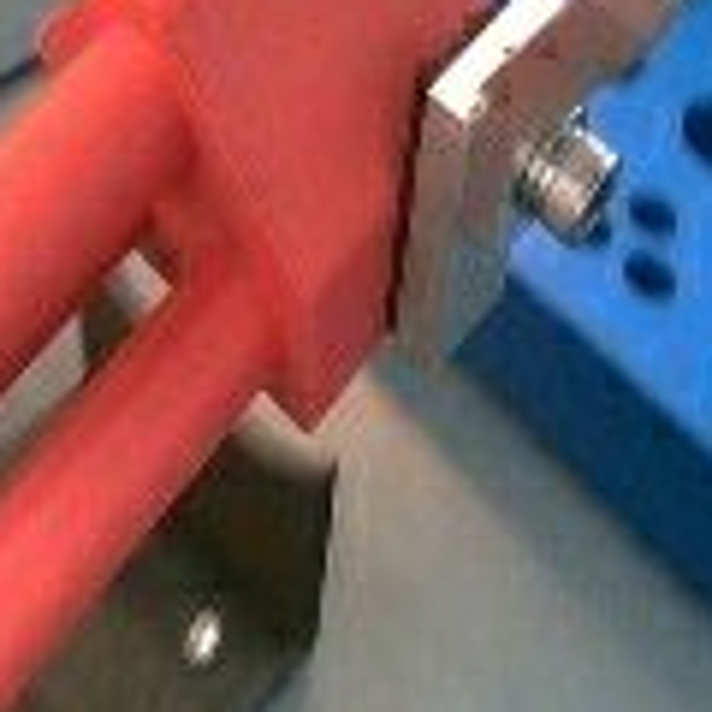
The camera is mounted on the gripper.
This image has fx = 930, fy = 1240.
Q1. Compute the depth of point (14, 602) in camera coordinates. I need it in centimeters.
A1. The depth is 10.3 cm.

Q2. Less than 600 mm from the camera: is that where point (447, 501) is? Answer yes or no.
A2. yes

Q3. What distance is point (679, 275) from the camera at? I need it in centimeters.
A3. It's about 35.1 cm away.

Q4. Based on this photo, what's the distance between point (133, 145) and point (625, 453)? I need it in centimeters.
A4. I get 26.3 cm.

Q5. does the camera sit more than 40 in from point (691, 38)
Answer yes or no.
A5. no

